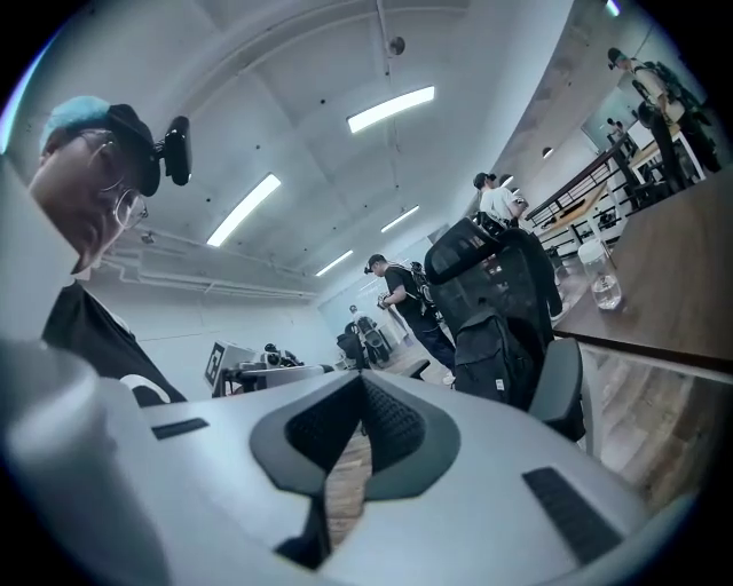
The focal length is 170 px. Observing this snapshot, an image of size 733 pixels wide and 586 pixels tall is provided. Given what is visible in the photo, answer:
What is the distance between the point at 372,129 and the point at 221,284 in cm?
370.2

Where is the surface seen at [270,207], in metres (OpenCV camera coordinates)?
(-1.775, -1.524, 2.842)

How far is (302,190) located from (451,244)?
126.72 inches

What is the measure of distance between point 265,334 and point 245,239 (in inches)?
80.81

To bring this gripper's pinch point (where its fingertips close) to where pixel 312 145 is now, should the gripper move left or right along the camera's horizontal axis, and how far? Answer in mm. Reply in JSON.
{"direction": "left", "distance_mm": 832}

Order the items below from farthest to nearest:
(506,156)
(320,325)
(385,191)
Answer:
(320,325)
(385,191)
(506,156)

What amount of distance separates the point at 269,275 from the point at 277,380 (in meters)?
4.46

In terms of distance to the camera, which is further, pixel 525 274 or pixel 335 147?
pixel 335 147

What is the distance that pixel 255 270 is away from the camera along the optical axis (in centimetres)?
355.6

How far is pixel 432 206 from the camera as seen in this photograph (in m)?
5.02

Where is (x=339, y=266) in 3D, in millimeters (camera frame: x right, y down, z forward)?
(-862, -756, 5649)

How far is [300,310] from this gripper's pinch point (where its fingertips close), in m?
5.41

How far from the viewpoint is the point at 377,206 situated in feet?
15.41

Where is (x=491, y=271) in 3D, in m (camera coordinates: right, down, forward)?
(0.477, -0.065, 0.570)

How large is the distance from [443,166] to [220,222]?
4.50 metres

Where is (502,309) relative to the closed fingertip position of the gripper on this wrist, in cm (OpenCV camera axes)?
(51.9, 2.5, 44.4)

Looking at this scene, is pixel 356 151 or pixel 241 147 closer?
pixel 241 147

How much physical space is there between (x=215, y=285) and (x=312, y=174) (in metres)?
2.53

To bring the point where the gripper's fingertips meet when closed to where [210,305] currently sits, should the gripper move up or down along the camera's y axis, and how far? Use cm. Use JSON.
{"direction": "down", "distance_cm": 23.1}

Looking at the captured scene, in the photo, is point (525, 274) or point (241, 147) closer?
point (525, 274)

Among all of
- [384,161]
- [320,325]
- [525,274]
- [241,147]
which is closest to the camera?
[525,274]

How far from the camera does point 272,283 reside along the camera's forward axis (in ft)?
12.78

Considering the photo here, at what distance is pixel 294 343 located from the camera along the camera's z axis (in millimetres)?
4116

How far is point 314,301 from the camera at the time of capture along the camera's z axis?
231.45 inches

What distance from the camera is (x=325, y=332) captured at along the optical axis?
5648 millimetres

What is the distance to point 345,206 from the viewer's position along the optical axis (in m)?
4.04

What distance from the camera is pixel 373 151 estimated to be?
288.9 cm
